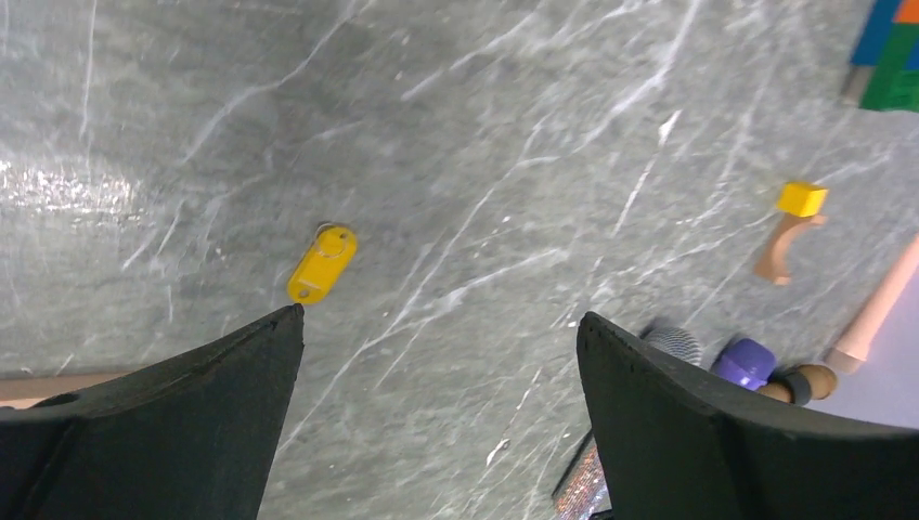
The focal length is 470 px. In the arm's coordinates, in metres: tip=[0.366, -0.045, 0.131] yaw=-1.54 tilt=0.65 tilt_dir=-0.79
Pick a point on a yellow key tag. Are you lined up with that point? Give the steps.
Yellow key tag: pixel (329, 254)
Going straight down, the gripper lands at: (337, 207)
Error right in the picture ≈ -0.008 m
Error up in the picture ≈ -0.023 m
Picture right, in the arm's axes = (cos(yaw), sin(yaw)) = (cos(-1.54), sin(-1.54)) = (0.031, -1.000)
Picture up, in the arm's axes = (-sin(yaw), cos(yaw)) = (1.000, 0.031)
Move = error right * picture right + error up * picture up = -0.008 * (0.031, -1.000) + (-0.023) * (1.000, 0.031) = (-0.023, 0.007) m
Target = tip + move = (0.366, -0.045) + (-0.023, 0.007) = (0.343, -0.038) m
Distance to move = sqrt((-0.023)^2 + 0.007^2) = 0.024 m
Lined up (within 0.02 m)? 0.024 >= 0.02, so no
